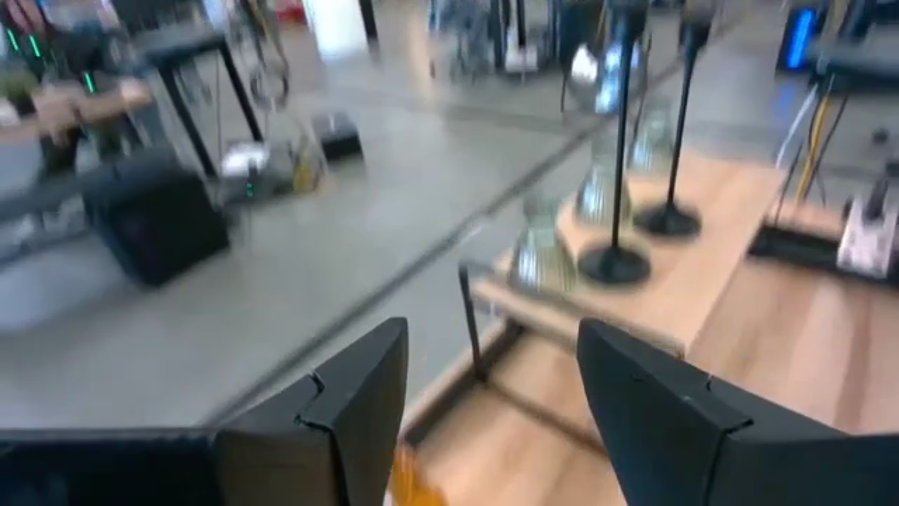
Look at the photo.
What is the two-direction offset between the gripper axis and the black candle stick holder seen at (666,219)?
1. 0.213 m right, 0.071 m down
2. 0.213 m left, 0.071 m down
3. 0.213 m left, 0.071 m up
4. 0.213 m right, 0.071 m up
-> 1
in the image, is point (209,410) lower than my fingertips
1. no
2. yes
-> 2
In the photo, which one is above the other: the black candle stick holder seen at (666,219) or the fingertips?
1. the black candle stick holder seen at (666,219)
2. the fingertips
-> 1
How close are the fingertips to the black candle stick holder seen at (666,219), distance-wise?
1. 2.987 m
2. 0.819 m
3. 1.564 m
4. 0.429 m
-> 4
